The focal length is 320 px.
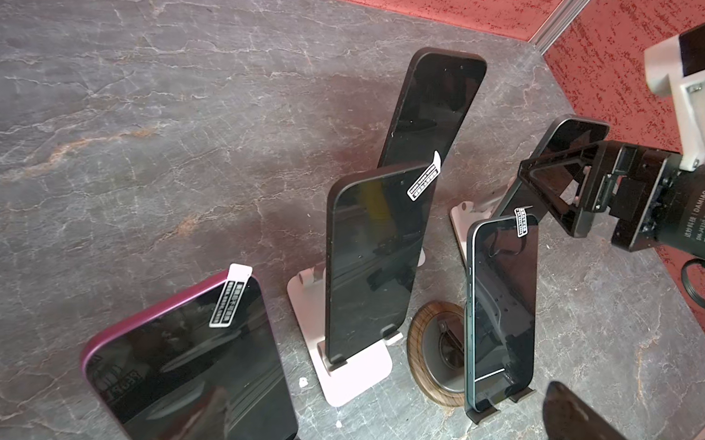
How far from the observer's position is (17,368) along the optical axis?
22.9 centimetres

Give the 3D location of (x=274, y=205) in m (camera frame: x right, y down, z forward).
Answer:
(-0.076, -0.014, 0.331)

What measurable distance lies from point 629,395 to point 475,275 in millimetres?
338

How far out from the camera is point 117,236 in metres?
0.279

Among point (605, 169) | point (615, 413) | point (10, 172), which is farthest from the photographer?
point (615, 413)

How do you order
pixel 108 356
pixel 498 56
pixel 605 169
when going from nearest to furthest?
pixel 108 356 → pixel 605 169 → pixel 498 56

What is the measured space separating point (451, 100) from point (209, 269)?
243 millimetres

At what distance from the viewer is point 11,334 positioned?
0.236 metres

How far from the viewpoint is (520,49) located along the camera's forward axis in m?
0.656

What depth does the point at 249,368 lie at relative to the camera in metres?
0.181

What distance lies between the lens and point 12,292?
0.245m

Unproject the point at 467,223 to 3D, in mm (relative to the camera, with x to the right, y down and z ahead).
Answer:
(147, 4, 389)

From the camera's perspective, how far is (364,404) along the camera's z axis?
0.276 m

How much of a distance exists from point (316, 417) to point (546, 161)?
271mm

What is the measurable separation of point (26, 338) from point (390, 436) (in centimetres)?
27.0

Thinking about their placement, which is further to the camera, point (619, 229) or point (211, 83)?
point (211, 83)

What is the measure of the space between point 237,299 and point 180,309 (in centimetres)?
2.4

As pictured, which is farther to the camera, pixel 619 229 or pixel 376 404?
pixel 376 404

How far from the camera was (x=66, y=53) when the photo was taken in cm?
33.4

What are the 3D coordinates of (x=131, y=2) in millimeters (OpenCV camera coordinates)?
(-242, -227, 384)

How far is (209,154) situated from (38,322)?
0.172m

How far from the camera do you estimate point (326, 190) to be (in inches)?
14.06

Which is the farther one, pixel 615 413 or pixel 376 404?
pixel 615 413
